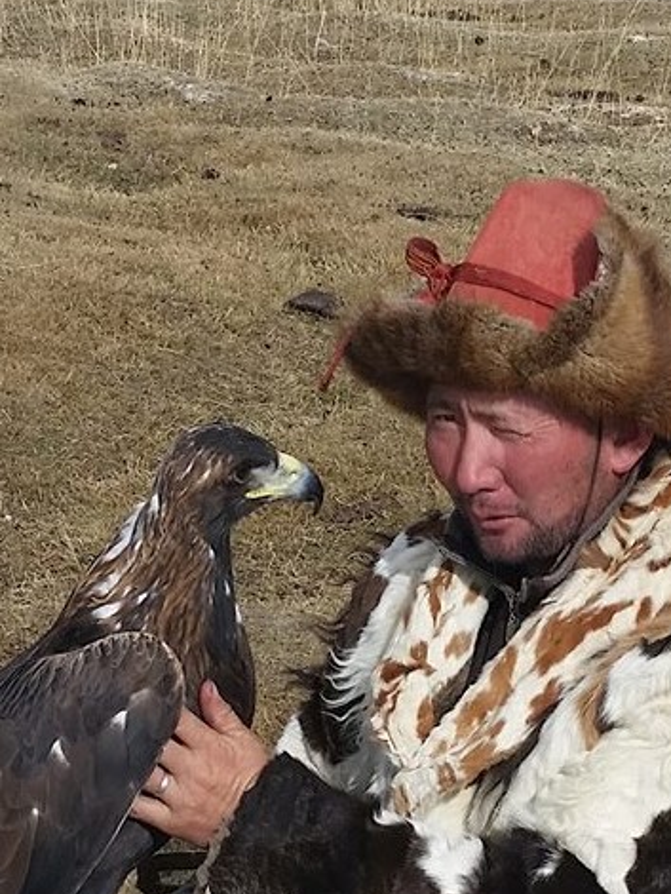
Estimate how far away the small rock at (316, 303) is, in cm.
1115.6
